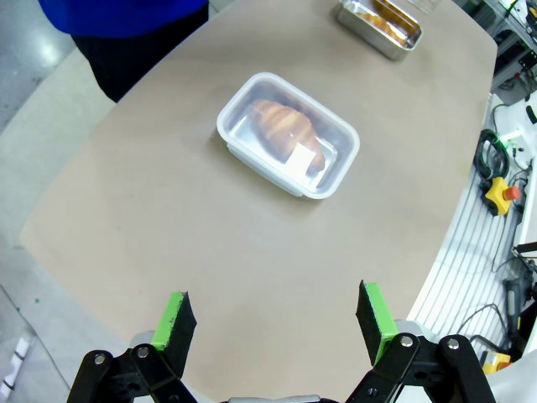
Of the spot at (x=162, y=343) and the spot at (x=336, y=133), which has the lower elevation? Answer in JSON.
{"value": "spot at (x=336, y=133)"}

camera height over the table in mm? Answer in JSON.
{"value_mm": 437}

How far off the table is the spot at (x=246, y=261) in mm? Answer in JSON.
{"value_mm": 0}

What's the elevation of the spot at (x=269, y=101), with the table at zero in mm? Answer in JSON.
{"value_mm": 34}

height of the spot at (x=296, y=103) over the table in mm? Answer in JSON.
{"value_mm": 42}

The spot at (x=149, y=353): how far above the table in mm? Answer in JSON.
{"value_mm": 330}

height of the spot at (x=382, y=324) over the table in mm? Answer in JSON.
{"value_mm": 337}

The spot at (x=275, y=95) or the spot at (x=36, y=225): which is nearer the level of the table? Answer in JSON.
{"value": "spot at (x=36, y=225)"}

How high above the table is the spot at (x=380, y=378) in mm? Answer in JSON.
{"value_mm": 360}

